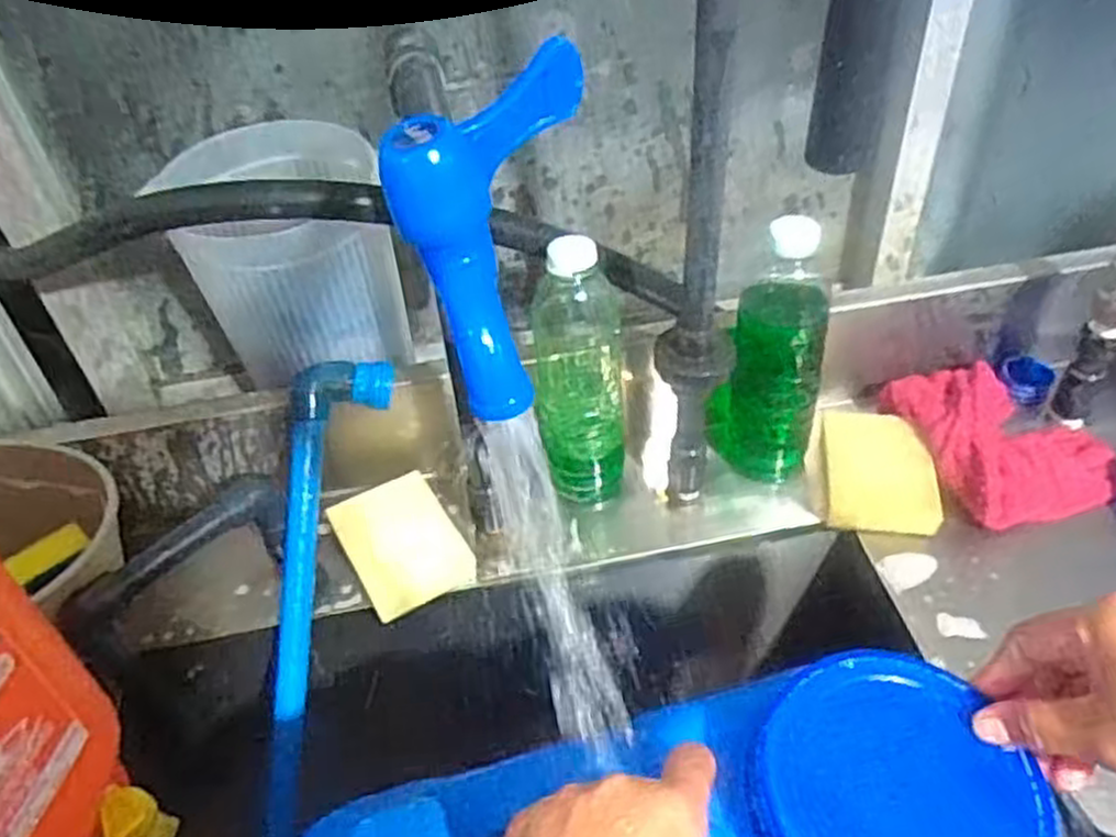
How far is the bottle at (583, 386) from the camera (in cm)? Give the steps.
Opposite edges: (570, 234), (586, 504)
Physical size ≈ 19.6 cm
Apparent size = √((586 − 570)² + (504 − 234)²) = 270 px
Focal length ≈ 860 px
Depth = focal length × physical size / apparent size = 860 × 19.6 / 270 = 62.4 cm
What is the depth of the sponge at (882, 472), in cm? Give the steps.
Opposite edges: (805, 471), (936, 471)
Physical size ≈ 10.1 cm
Apparent size = 936 − 805 = 131 px
Depth = focal length × physical size / apparent size = 860 × 10.1 / 131 = 66.3 cm
